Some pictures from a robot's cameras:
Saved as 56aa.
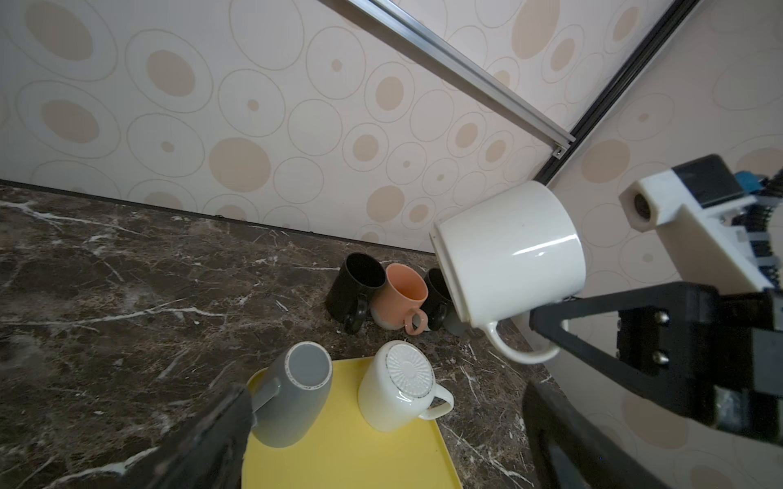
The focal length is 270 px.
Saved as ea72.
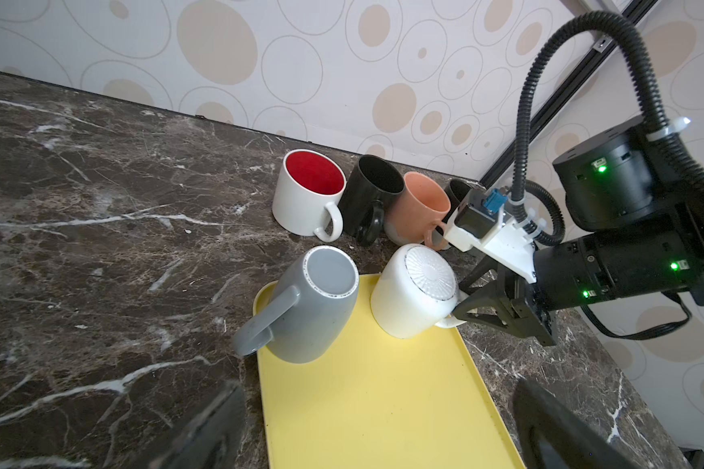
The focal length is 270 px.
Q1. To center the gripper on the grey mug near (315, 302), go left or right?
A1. left

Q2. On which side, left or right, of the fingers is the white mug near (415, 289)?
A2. right

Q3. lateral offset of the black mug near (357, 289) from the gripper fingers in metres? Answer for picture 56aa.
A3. left by 0.045 m

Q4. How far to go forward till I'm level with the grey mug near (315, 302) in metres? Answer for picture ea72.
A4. roughly 0.117 m

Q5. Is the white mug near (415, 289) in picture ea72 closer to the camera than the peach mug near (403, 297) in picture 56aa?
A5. yes

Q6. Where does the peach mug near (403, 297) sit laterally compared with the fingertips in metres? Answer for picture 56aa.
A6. right by 0.031 m

